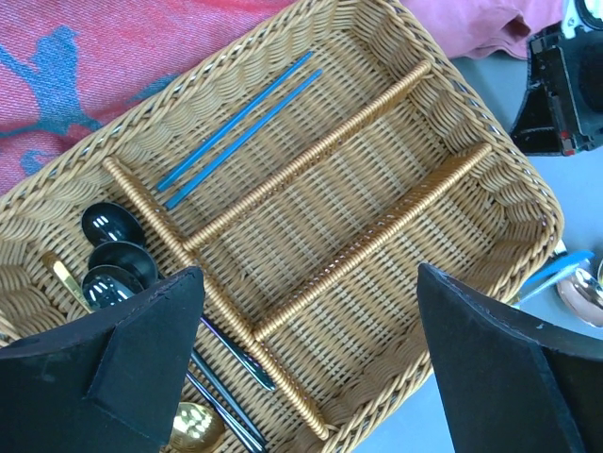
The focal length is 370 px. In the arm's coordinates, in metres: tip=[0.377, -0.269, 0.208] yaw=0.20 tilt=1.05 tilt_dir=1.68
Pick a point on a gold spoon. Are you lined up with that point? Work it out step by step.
Gold spoon: at (193, 427)
Where the gripper would land, going straight down: (279, 284)
Offset right in the picture ~ -0.069 m
Offset up in the picture ~ -0.113 m
Picture right, in the arm's axes = (cos(yaw), sin(yaw)) = (cos(0.20), sin(0.20)) = (0.980, 0.199)
Picture up, in the arm's axes = (-sin(yaw), cos(yaw)) = (-0.199, 0.980)
Move = offset right * picture right + offset up * picture up = -0.069 * (0.980, 0.199) + (-0.113) * (-0.199, 0.980) = (-0.045, -0.124) m
New position = tip + move = (0.377, -0.269) + (-0.045, -0.124) = (0.332, -0.393) m
Length of the move = sqrt((-0.045)**2 + (-0.124)**2) = 0.132 m
Lined up (within 0.02 m)? 0.132 >= 0.02, so no
